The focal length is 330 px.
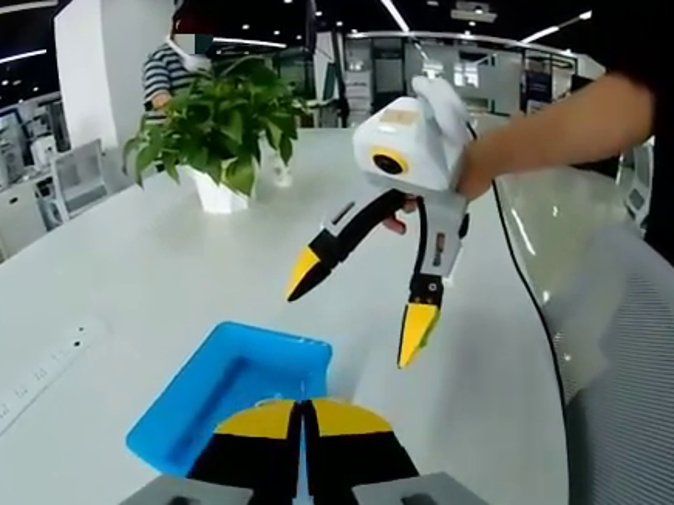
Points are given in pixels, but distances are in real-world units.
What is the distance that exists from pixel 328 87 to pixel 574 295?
5.998 ft

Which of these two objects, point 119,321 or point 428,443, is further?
point 119,321

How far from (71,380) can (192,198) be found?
2.056ft

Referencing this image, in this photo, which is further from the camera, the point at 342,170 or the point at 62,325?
the point at 342,170

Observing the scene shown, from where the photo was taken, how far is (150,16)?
2.300 metres

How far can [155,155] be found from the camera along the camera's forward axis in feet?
1.767

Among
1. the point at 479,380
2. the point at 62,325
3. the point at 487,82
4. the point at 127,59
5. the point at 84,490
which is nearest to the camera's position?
the point at 84,490

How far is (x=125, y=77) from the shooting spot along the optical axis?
227.1 centimetres

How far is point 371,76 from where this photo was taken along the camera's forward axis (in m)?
5.645

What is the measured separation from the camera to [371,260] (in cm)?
51.4

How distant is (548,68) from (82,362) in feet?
22.849

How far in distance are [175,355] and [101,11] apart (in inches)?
130.96

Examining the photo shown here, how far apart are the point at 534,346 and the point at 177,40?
1.713 m

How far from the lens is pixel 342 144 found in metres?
1.332

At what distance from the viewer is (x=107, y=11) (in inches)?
71.56

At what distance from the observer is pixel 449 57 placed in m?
5.052

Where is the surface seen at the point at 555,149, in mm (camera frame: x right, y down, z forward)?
(198, -90, 234)

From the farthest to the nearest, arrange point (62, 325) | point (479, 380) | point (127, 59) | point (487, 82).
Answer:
1. point (487, 82)
2. point (127, 59)
3. point (62, 325)
4. point (479, 380)

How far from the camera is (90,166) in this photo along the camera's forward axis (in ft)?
6.160

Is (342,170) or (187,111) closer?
(187,111)

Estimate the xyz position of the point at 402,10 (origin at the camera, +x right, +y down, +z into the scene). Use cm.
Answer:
(125.9, -413.6, 440.3)

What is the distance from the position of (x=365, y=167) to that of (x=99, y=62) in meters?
3.236

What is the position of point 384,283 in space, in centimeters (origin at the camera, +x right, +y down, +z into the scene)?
(6.7, 4.3, 45.9)
